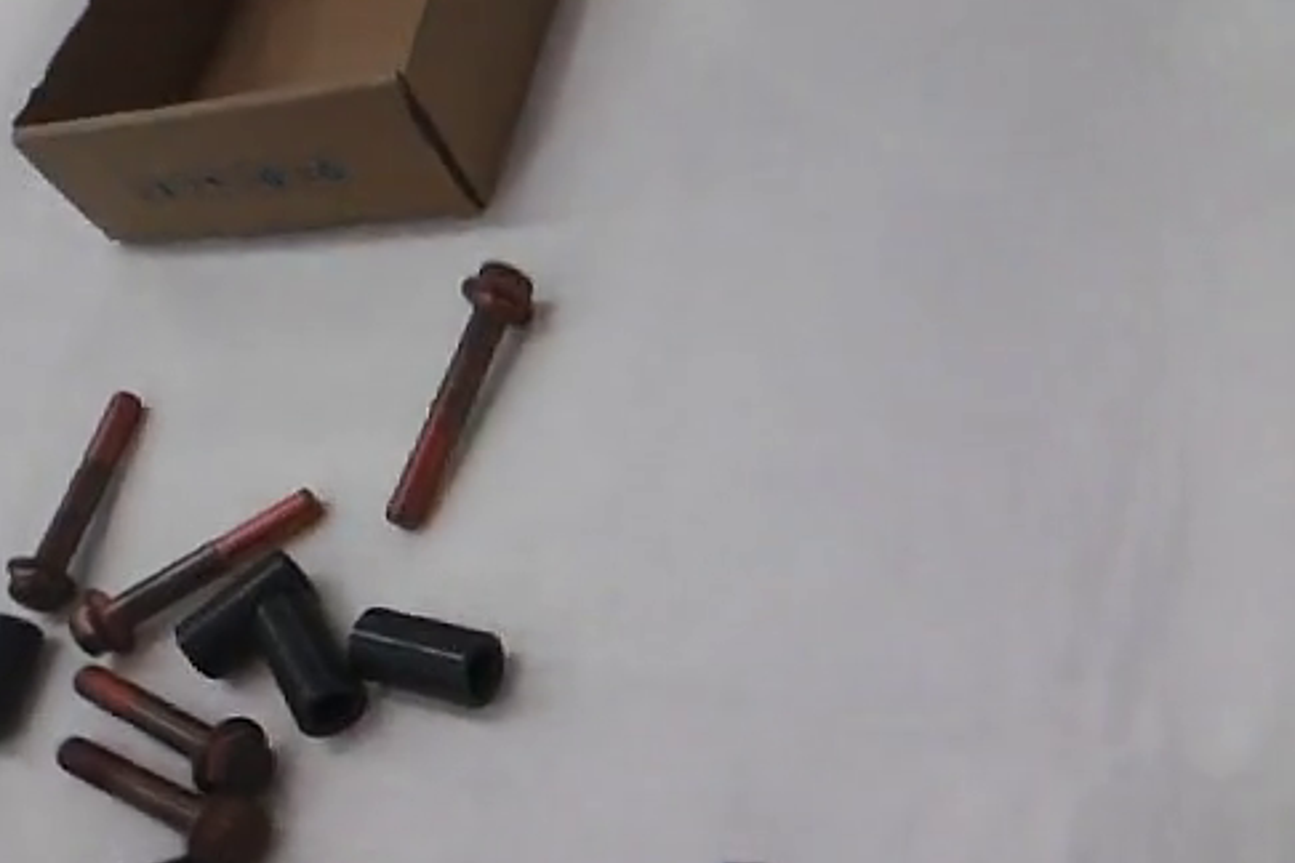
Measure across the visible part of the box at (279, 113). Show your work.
Actual span ≈ 14.8 cm
Endpoints: (22, 113), (520, 113)
Span in the image = 520 - 22 = 498 px
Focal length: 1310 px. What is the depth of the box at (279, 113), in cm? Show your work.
Distance from the camera = focal length * actual span / span in the image = 1310 * 14.8 / 498 = 38.9 cm
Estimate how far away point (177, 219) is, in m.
0.396
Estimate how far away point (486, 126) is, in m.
0.353
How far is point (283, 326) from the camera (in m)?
0.369
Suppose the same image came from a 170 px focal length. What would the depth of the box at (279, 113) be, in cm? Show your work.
Distance from the camera = focal length * actual span / span in the image = 170 * 14.8 / 498 = 5.1 cm
